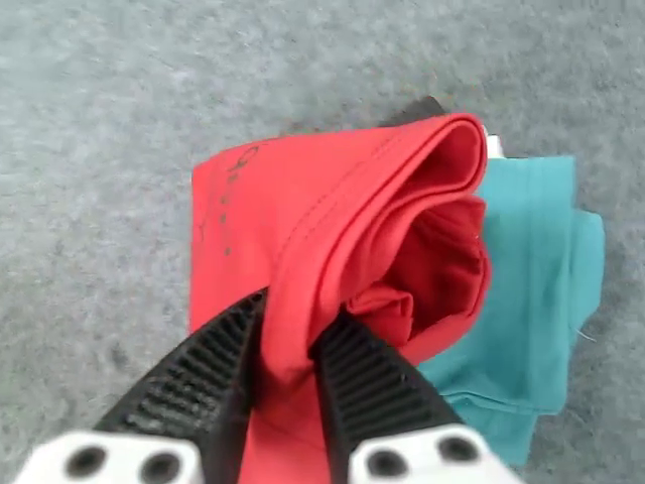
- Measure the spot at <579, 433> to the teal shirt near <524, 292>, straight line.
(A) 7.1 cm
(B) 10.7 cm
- B
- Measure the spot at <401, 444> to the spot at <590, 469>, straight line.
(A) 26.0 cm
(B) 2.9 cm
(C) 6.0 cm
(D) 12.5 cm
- A
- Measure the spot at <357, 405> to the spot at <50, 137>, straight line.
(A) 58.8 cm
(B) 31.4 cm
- B
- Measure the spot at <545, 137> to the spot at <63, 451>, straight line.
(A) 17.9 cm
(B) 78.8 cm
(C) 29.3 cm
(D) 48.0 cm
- C
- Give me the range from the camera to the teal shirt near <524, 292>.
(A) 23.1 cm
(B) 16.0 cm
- A
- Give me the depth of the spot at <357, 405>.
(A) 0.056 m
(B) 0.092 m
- B
